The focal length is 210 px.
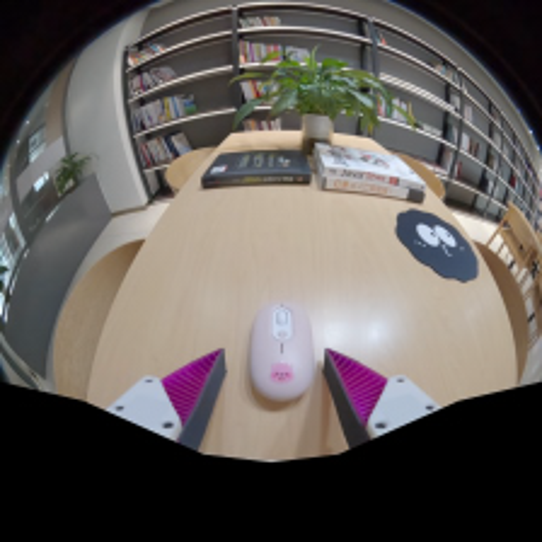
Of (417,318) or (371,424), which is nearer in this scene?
(371,424)

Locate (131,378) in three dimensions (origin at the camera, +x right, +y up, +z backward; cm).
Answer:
(-16.3, -12.7, -18.1)

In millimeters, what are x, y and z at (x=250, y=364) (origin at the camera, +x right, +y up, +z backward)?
(-19, -87, -182)

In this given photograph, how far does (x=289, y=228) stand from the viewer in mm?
338

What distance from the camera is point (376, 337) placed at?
21.2 centimetres

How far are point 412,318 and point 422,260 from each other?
12.0 cm

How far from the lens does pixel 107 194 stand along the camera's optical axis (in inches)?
70.18

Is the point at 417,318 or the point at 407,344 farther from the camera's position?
the point at 417,318

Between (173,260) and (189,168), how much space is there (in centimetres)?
64.3

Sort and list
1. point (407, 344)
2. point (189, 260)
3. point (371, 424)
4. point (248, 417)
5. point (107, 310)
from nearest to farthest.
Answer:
point (371, 424)
point (248, 417)
point (407, 344)
point (189, 260)
point (107, 310)

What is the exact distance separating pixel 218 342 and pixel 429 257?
34.9 cm

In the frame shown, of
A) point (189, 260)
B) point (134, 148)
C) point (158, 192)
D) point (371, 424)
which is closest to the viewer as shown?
point (371, 424)

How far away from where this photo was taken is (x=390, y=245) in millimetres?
309

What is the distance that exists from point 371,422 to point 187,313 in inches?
9.04

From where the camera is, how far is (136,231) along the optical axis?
174.8 centimetres

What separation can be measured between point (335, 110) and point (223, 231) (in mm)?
395

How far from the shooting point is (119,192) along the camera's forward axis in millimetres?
1788

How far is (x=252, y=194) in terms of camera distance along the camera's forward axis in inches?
16.41

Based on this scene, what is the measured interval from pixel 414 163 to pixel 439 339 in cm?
87.5

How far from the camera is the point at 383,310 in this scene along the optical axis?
233 millimetres

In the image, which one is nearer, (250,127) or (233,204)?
(233,204)

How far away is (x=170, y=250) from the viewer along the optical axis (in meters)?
0.319

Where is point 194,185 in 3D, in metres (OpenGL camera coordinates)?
(-0.191, 0.213, -0.474)
